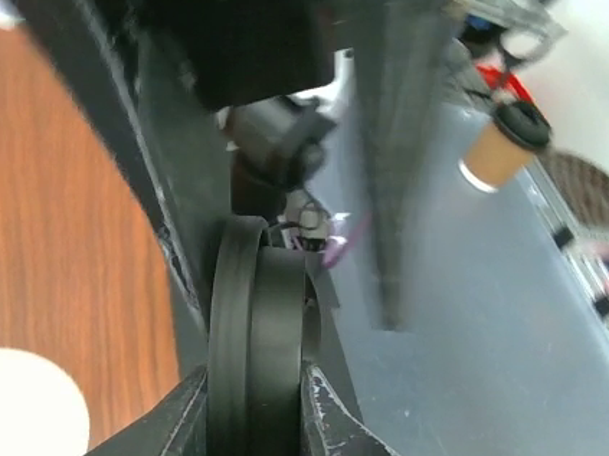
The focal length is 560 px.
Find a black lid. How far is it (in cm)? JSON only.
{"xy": [520, 121], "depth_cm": 71.5}
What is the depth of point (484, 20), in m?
1.19
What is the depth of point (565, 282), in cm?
72.7
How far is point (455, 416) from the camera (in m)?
0.51
